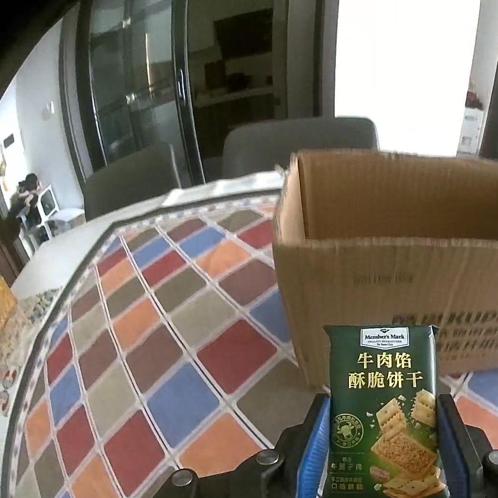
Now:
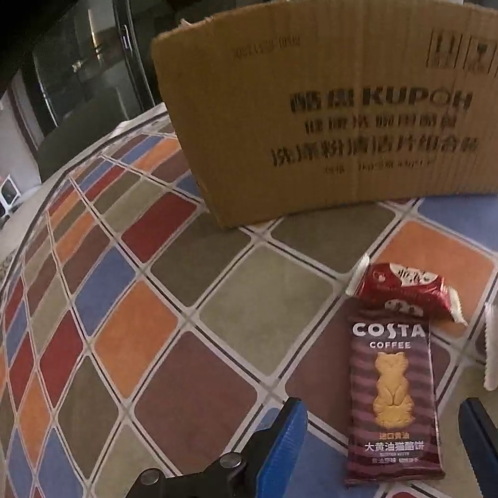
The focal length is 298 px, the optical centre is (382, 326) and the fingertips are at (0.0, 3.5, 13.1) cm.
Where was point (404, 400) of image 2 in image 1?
out of view
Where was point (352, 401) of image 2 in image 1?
out of view
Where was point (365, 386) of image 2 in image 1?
out of view
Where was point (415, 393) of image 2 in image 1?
out of view
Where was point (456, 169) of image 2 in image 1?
out of view
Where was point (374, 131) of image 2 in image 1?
[449, 339]
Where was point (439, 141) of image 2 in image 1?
[495, 341]
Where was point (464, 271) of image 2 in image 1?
out of view
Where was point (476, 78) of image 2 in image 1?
out of view
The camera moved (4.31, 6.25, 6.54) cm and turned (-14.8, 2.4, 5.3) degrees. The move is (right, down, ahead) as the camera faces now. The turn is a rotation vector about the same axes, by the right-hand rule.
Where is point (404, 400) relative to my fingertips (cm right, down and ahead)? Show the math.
Same point in image 1: out of view, so can't triangulate
Depth ≈ 13.8 cm
Right of the camera = (x - centre x) * depth / focal length = (404 - 382) * 13.8 / 298 = 1.0 cm
Down from the camera = (y - centre y) * depth / focal length = (400 - 326) * 13.8 / 298 = 3.4 cm
Offset = (right, down, depth) - fingertips = (1.0, 3.4, 13.8) - (0.0, 3.5, 13.1) = (1.0, -0.1, 0.7) cm
Is that point where the fingertips would close? maybe
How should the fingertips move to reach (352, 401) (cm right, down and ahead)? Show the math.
Same point in image 1: out of view, so can't triangulate
Depth ≈ 13.7 cm
Right of the camera = (x - centre x) * depth / focal length = (352 - 382) * 13.7 / 298 = -1.4 cm
Down from the camera = (y - centre y) * depth / focal length = (401 - 326) * 13.7 / 298 = 3.4 cm
Offset = (right, down, depth) - fingertips = (-1.4, 3.4, 13.7) - (0.0, 3.5, 13.1) = (-1.4, -0.1, 0.6) cm
Is that point where the fingertips would close? maybe
